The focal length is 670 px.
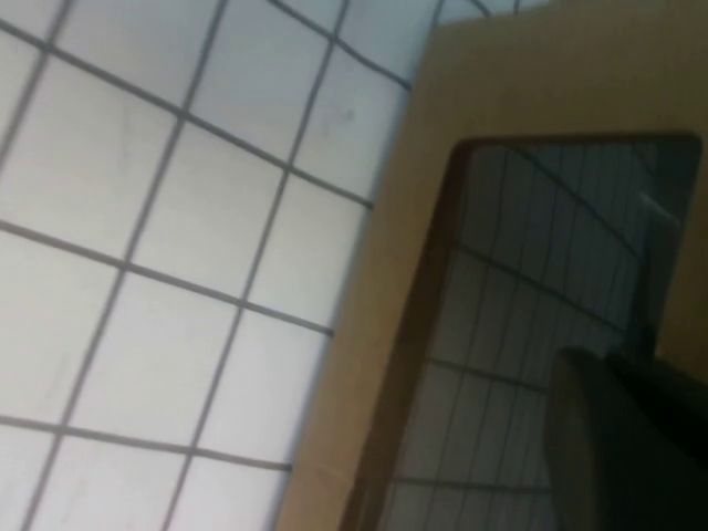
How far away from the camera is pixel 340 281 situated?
24.4 cm

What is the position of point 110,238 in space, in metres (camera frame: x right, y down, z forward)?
(-0.067, -0.010, 0.192)

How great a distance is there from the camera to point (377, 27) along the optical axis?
249 mm

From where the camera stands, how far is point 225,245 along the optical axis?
21.5 centimetres

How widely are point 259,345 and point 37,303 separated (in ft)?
0.234

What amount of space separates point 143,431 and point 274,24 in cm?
13.7

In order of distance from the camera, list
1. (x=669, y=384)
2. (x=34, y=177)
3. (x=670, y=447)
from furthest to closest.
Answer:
(x=34, y=177), (x=669, y=384), (x=670, y=447)

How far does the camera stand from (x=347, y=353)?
232 millimetres

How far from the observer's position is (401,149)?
245 mm

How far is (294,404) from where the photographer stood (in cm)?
23.5

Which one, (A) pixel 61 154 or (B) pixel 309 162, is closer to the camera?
(A) pixel 61 154

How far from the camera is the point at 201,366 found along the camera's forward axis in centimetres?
21.3

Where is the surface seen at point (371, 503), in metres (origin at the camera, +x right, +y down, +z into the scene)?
(0.008, 0.073, 0.212)

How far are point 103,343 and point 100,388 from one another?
0.013 metres

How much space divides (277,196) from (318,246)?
24 millimetres

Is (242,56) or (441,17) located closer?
(242,56)

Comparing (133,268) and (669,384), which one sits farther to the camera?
(133,268)

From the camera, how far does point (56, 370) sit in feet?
0.610

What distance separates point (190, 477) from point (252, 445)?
2.3cm

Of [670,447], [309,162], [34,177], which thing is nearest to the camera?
[670,447]

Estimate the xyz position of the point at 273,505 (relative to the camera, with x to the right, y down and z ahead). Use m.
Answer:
(-0.025, 0.081, 0.235)

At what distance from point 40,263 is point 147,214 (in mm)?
33

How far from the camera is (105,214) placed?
0.191m
